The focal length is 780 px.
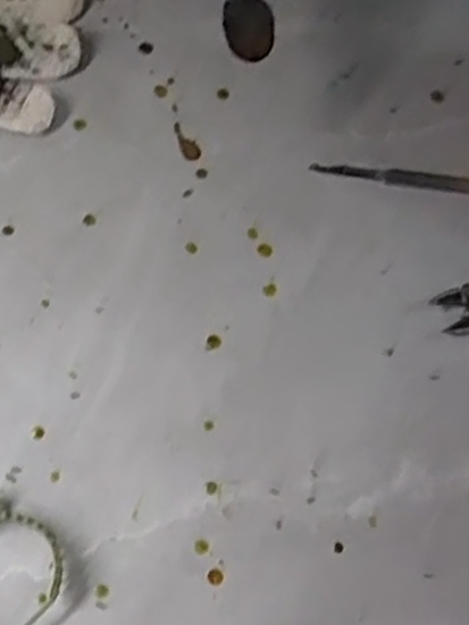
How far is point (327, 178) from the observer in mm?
436

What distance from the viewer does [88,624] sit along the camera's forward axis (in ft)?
1.101

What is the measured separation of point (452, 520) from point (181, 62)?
0.938ft

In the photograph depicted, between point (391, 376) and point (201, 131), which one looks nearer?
point (391, 376)

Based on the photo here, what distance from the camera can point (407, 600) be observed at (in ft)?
1.150

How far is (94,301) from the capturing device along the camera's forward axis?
397mm

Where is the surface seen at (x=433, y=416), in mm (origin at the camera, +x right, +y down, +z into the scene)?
(97, 52, 388)

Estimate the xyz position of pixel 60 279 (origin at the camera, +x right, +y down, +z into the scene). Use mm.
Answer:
(-90, -17, 402)

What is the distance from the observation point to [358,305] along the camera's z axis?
40.5cm

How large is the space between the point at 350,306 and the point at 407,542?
120mm

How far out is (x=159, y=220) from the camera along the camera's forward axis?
0.420 m

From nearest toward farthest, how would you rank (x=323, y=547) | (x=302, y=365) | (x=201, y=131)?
(x=323, y=547), (x=302, y=365), (x=201, y=131)

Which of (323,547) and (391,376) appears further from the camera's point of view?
(391,376)

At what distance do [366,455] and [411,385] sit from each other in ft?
0.143

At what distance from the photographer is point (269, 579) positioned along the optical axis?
0.350 meters

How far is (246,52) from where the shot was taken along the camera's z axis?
0.396 meters

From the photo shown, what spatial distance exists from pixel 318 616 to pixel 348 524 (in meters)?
0.044

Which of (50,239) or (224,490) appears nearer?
(224,490)

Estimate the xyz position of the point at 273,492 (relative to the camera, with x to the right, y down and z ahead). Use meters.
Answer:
(0.018, 0.085, 0.366)

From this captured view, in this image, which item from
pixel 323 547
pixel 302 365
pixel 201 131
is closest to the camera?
pixel 323 547

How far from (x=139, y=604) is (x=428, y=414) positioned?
167 mm

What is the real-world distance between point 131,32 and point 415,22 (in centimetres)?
16.4

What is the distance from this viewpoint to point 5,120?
16.81 inches
